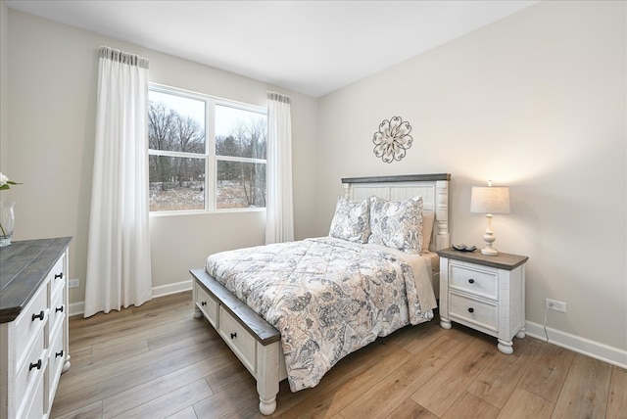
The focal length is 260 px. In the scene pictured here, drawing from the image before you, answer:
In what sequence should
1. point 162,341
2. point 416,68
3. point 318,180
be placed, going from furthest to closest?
point 318,180
point 416,68
point 162,341

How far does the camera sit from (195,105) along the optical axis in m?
3.37

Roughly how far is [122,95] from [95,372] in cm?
250

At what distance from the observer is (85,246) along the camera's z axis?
2.67m

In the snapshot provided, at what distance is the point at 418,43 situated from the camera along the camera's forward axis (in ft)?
9.30

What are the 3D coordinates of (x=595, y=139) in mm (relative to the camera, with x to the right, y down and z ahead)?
(2112, -525, 1977)

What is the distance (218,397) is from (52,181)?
2.54m

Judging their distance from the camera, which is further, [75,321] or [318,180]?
[318,180]

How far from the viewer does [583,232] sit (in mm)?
2037

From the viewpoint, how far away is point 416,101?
3102 mm

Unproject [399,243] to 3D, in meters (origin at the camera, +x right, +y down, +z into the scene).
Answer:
(0.85, 0.33, 2.60)

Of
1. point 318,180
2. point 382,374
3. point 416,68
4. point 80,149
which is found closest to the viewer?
point 382,374

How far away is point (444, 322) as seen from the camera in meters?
2.41

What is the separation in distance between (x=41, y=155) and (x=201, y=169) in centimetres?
144

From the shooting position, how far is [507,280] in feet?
6.56

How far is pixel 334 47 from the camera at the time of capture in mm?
2932

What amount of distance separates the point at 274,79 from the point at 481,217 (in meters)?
3.16

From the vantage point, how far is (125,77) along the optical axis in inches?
108

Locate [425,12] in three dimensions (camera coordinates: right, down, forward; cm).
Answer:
(100, -175, 234)

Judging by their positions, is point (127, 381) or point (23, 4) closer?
point (127, 381)

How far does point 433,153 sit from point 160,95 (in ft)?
10.7

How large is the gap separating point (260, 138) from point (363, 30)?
1.98m

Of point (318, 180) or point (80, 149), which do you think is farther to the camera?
point (318, 180)
